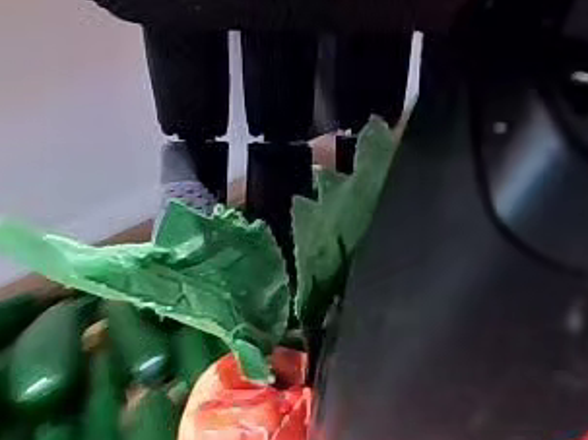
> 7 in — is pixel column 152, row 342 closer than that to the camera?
no
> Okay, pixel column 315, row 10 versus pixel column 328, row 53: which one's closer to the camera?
pixel column 315, row 10
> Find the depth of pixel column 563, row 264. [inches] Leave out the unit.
1.9
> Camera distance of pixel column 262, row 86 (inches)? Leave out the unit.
5.3
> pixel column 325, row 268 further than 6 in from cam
no
